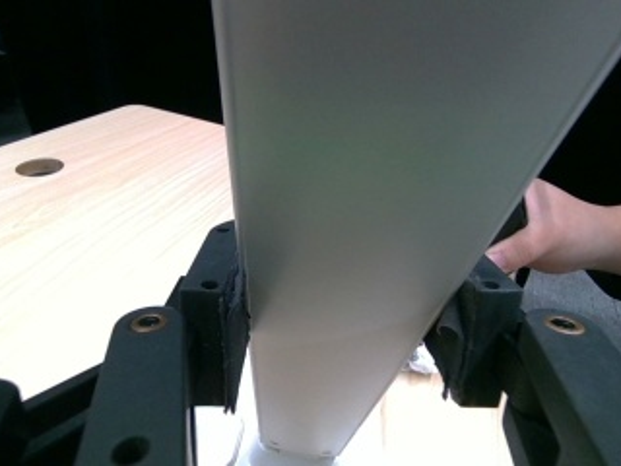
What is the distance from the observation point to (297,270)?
0.077 metres

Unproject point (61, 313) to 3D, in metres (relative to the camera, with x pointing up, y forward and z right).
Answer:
(-0.058, 0.297, -0.180)

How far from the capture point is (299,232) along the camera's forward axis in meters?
0.070

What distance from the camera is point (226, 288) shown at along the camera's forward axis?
76mm

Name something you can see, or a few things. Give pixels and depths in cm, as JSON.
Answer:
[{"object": "white bar", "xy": [352, 241], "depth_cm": 7.0}]

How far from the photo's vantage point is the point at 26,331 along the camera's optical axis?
0.281 meters

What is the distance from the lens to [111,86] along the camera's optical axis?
54.28 inches

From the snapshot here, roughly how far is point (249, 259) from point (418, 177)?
0.111ft

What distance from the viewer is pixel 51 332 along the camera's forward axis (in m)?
0.282

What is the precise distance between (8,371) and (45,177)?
273 mm

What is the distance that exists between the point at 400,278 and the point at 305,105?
0.125 ft

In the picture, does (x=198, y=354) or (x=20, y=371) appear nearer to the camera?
(x=198, y=354)

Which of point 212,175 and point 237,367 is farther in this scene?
point 212,175

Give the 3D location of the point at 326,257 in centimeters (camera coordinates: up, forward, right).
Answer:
(-0.4, 7.4, 0.3)

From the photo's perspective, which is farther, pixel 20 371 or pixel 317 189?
pixel 20 371

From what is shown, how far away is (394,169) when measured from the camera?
2.30 inches

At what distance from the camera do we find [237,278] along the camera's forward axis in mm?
84

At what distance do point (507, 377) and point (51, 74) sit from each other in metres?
1.617
